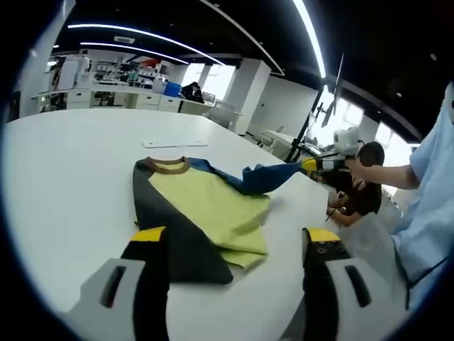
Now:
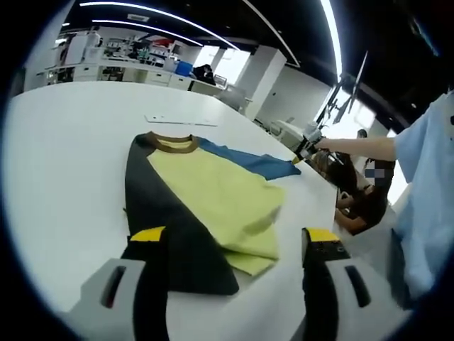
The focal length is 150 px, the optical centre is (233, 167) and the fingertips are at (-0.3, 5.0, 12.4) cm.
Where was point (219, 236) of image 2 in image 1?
[213, 237]
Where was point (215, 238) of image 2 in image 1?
[210, 238]
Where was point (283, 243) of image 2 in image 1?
[270, 240]
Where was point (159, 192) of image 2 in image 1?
[161, 206]
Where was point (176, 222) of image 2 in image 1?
[175, 227]
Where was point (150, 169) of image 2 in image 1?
[151, 189]
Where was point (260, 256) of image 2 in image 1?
[250, 252]
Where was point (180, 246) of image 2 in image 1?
[179, 246]
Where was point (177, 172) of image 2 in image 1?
[174, 190]
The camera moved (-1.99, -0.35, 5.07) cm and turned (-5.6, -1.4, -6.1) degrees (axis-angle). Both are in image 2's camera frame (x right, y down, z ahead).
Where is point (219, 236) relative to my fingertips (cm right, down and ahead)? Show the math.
Match in image 1: (213, 237)
Lens distortion: too large to triangulate
Estimated depth ≈ 17.5 cm
Right of the camera ≈ -1.8 cm
Down from the camera ≈ 8.8 cm
From the fingertips = (right, down, depth) - fingertips = (-1.8, 8.8, 17.5) - (-0.3, 5.0, 12.4) = (-1.5, 3.8, 5.1) cm
Would the fingertips close on that exact spot? no
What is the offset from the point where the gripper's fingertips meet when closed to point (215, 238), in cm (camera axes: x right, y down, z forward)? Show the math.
Match in image 1: (210, 238)
Lens distortion: too large to triangulate
Estimated depth ≈ 17.1 cm
Right of the camera ≈ -2.3 cm
Down from the camera ≈ 8.9 cm
From the fingertips = (right, down, depth) - fingertips = (-2.3, 8.9, 17.1) - (-0.3, 5.0, 12.4) = (-2.0, 3.9, 4.7) cm
Would the fingertips close on that exact spot? no
